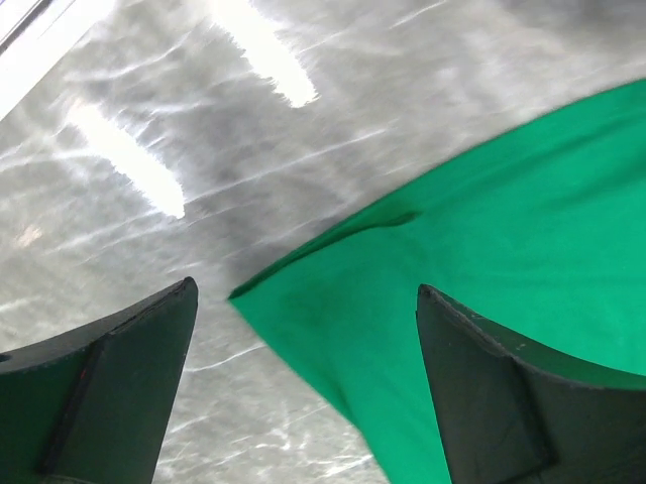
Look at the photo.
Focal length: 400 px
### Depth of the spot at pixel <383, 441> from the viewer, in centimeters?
I'd estimate 30.3 centimeters.

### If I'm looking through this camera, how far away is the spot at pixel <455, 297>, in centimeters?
26.9 centimeters, roughly.

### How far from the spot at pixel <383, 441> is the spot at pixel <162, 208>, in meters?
Best guess: 0.235 meters.

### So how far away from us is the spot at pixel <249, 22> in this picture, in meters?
I'd estimate 0.189 meters.

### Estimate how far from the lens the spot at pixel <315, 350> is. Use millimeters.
Somewhere near 262 millimeters.

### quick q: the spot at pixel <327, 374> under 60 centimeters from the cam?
Yes

